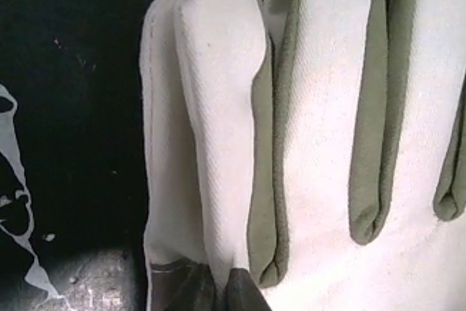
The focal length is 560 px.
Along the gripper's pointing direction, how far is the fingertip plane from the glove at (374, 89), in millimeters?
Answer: 42
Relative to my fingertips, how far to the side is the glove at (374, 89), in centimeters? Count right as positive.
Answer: 4.2
